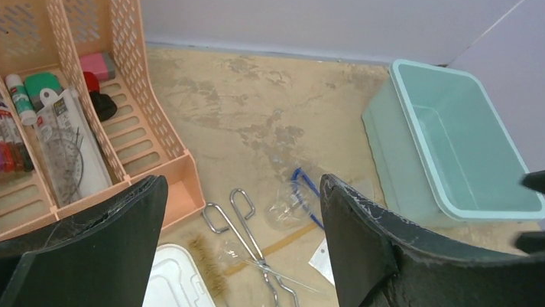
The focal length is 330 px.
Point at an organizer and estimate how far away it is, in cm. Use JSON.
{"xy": [34, 6], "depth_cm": 41.5}
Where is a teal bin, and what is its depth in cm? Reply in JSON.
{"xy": [451, 168], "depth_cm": 67.0}
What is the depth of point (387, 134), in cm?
59.4
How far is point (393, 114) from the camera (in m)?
0.57
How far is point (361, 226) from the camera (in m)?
0.09
